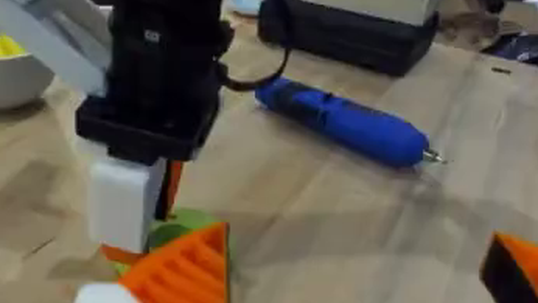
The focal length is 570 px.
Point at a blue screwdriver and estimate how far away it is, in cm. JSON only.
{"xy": [366, 129], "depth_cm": 56.7}
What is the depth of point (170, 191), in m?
0.377
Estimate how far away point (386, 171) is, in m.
0.568
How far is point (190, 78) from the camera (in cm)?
31.0
